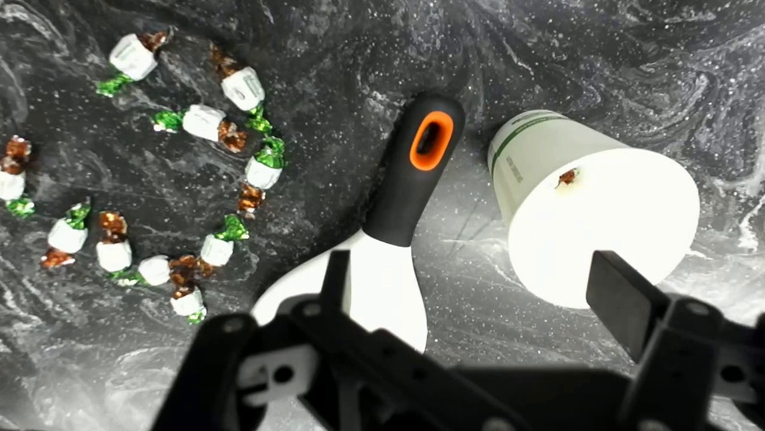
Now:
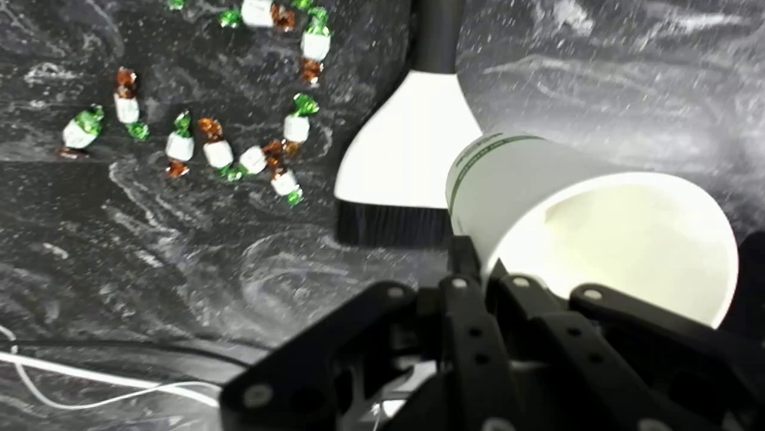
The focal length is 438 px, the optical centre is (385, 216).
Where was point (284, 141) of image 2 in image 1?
[199, 259]
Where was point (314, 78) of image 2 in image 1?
[251, 208]
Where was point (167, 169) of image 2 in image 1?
[44, 256]
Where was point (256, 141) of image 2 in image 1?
[166, 249]
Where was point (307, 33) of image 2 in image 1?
[255, 160]
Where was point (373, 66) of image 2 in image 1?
[324, 207]
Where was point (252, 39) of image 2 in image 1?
[190, 146]
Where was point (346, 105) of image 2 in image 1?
[282, 237]
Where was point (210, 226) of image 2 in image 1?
[84, 323]
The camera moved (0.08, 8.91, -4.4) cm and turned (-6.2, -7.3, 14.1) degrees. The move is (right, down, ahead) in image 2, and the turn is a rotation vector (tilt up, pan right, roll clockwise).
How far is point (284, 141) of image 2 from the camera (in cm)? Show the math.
In image 1: (199, 259)
Lens distortion: small
With the camera's turn undone = (199, 259) rotated by (6.2, 7.3, -14.1) degrees = (272, 246)
Parallax in y = 246 - 141 = 105 px
Pixels from centre = 246 - 216 = 30 px
Depth = (focal length * move down - pixels from centre * move ahead) / parallax = (438 * 8.91 - 30 * (-4.4)) / 105 = (3902.58 - (-132)) / 105 = 4034.58 / 105 = 38.4 cm
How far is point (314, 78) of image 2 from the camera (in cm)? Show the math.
In image 1: (251, 208)
Lens distortion: small
With the camera's turn undone = (251, 208) rotated by (6.2, 7.3, -14.1) degrees = (305, 187)
Parallax in y = 187 - 78 = 109 px
Pixels from centre = 187 - 216 = -29 px
Depth = (focal length * move down - pixels from centre * move ahead) / parallax = (438 * 8.91 - (-29) * (-4.4)) / 109 = (3902.58 - 127.6) / 109 = 3774.98 / 109 = 34.6 cm
